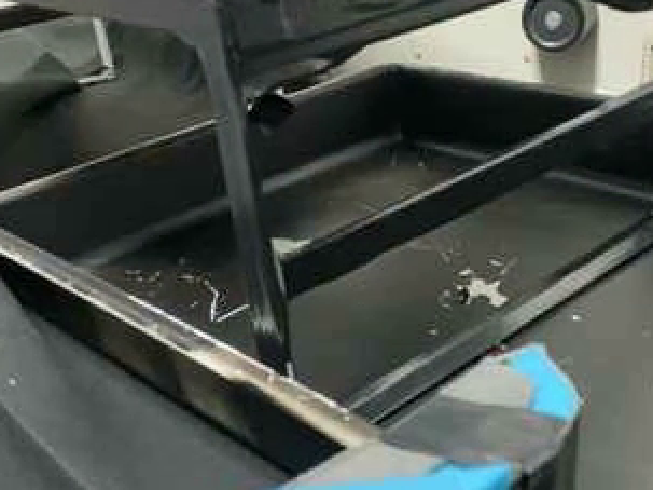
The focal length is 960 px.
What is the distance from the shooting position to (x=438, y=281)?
435mm

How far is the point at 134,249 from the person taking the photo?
0.502 metres

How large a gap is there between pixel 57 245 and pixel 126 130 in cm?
24.6

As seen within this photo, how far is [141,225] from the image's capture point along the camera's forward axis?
20.03 inches

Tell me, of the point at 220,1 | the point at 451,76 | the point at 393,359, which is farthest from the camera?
the point at 451,76

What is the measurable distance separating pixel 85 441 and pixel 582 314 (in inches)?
7.93

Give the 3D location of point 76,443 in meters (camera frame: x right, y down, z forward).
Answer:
(-0.079, 0.064, 0.317)

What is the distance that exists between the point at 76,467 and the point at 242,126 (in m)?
0.119

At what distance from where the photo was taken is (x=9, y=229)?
0.465m

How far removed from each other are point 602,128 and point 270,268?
177 mm

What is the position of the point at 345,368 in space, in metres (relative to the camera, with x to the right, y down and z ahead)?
(0.008, 0.049, 0.384)

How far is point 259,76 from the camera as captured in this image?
271 mm

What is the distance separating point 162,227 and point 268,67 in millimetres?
255

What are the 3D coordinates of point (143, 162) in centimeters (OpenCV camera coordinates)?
(-9.3, -4.2, 50.4)

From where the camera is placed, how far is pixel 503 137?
1.815 ft

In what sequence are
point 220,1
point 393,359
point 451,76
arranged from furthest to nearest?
point 451,76 → point 393,359 → point 220,1

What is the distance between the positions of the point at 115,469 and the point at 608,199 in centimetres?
29.5

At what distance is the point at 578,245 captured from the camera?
17.66 inches

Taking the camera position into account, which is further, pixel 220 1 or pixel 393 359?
pixel 393 359

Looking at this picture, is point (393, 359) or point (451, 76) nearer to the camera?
point (393, 359)

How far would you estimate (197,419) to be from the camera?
35.9 cm

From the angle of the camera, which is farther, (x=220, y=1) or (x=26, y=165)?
(x=26, y=165)

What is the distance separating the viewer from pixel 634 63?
1.888 ft
